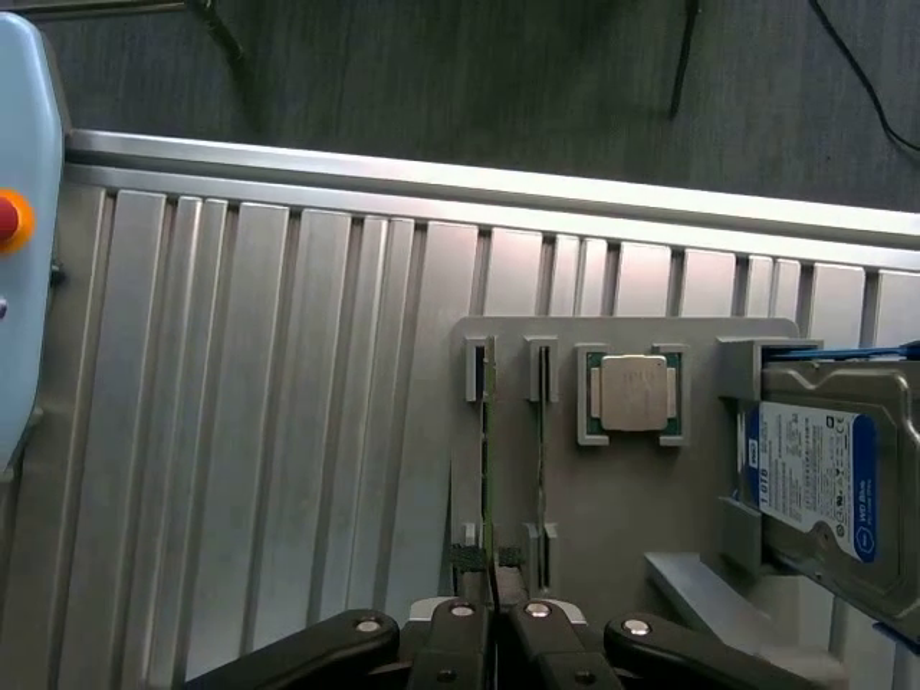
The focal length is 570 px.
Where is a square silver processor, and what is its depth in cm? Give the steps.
Pixel: (634, 380)
Edges: (634, 355), (634, 430)
Span in pixels = 430 - 355 = 75 px
Physical span: about 4.3 cm
Depth = focal length * physical span / span in pixels = 570 * 4.3 / 75 = 32.7 cm
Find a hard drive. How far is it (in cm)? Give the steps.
Pixel: (831, 442)
Edges: (830, 362), (830, 590)
Span in pixels = 590 - 362 = 228 px
Physical span: about 10.0 cm
Depth = focal length * physical span / span in pixels = 570 * 10.0 / 228 = 25.0 cm
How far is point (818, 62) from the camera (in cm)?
122.6
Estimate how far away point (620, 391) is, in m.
0.325
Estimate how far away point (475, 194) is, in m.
0.354
